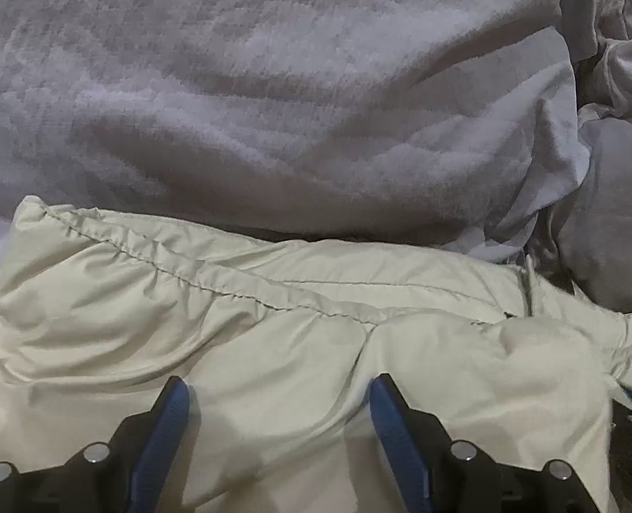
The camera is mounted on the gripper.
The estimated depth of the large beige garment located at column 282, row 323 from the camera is 13 cm.
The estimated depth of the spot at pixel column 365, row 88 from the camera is 14 cm.
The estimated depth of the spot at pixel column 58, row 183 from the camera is 16 cm.
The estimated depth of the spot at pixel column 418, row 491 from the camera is 7 cm.
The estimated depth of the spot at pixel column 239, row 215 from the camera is 19 cm.
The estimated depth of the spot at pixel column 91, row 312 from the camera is 12 cm.
